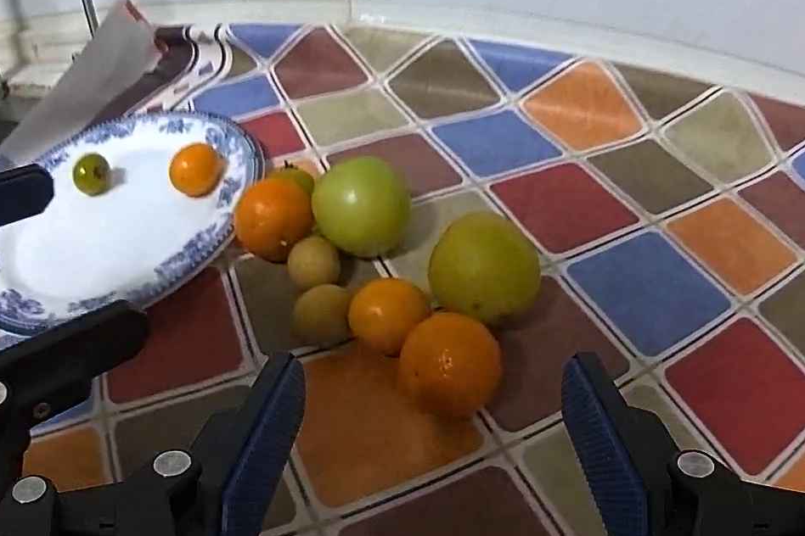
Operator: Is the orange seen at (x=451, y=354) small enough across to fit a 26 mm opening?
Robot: no
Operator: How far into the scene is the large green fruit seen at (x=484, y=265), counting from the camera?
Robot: ~214 mm
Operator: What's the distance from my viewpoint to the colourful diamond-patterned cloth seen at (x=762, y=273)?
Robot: ~262 mm
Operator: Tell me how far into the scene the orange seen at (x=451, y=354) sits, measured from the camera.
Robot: ~188 mm
